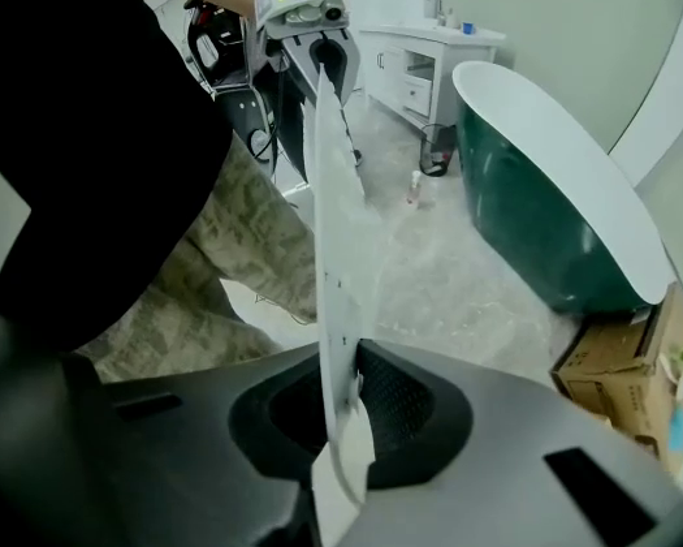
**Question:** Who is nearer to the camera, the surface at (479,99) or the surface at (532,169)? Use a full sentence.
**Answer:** Of the surface at (479,99) and the surface at (532,169), the camera is closer to the surface at (532,169).

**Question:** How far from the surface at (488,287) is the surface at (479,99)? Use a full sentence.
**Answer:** A straight line from the surface at (479,99) to the surface at (488,287) would be 0.954 m long.

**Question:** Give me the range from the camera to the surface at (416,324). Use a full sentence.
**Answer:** From the viewpoint of this photo, the surface at (416,324) is 0.922 m away.

